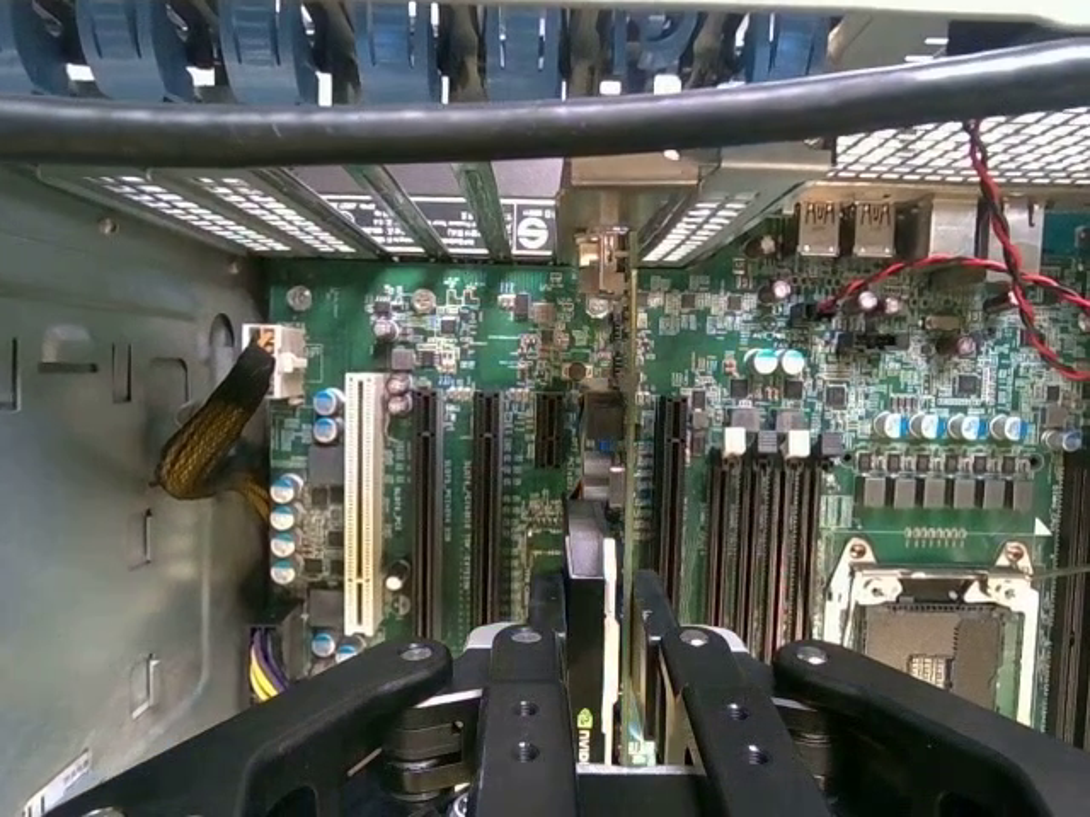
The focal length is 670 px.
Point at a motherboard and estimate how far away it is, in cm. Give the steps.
Location: (842, 477)
Edge pixels: (272, 429), (1064, 483)
Span in the image = √((1064 − 272)² + (483 − 429)²) = 794 px
Physical span ≈ 27.5 cm
Depth = focal length × physical span ÷ span in the image = 670 × 27.5 ÷ 794 = 23.2 cm
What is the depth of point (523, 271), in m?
0.23
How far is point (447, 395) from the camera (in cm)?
22.8
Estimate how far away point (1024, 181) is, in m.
0.18
